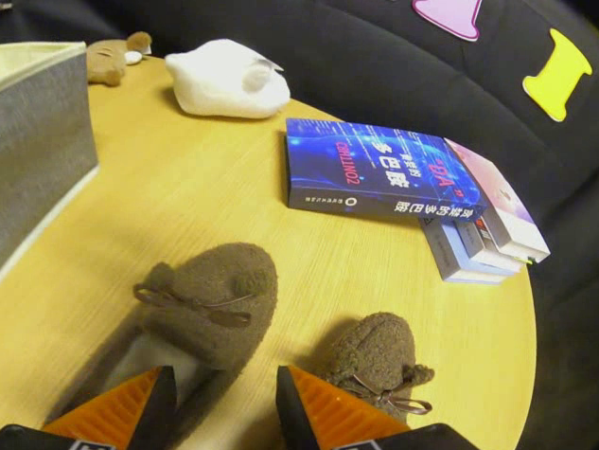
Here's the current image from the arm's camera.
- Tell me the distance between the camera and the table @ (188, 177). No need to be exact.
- 34cm
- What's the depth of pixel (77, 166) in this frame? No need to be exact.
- 25cm
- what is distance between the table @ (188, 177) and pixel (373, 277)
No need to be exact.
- 25cm
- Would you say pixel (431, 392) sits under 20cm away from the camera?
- Nope
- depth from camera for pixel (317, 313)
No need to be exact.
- 28cm
